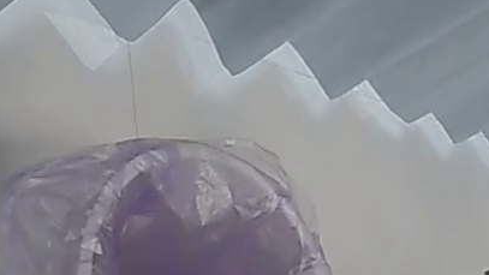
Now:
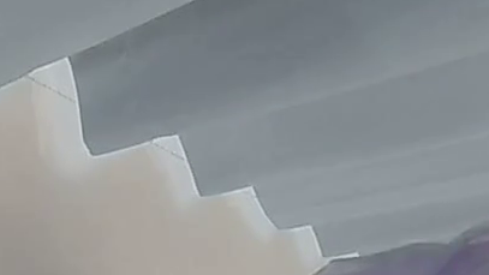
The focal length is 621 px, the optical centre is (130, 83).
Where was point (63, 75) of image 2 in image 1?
[187, 13]
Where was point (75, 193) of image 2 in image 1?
[228, 114]
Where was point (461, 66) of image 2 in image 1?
out of view
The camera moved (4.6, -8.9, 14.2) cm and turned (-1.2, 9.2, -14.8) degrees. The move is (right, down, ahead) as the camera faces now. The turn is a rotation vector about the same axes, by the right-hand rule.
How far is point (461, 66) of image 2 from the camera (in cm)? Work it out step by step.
In image 1: out of view, so can't triangulate
Estimated depth: about 61.4 cm
